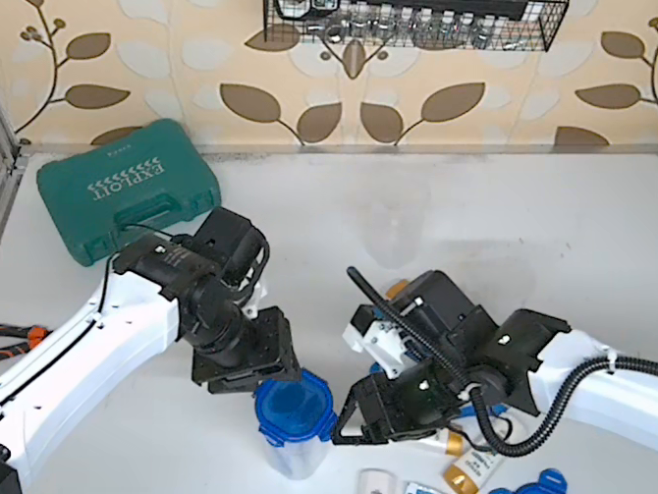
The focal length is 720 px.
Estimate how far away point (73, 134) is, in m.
1.256
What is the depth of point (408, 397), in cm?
72.0
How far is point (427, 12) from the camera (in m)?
0.880
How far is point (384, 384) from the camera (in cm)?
73.8
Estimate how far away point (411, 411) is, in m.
0.722
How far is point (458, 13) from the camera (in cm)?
88.2
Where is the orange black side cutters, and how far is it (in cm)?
(32, 335), 99.7 cm
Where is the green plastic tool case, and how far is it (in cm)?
(103, 197), 111.7 cm
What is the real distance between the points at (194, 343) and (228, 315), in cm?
4.0
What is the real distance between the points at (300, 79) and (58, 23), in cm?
37.9
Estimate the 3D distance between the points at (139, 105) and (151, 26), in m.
0.168
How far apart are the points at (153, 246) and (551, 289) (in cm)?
67.3
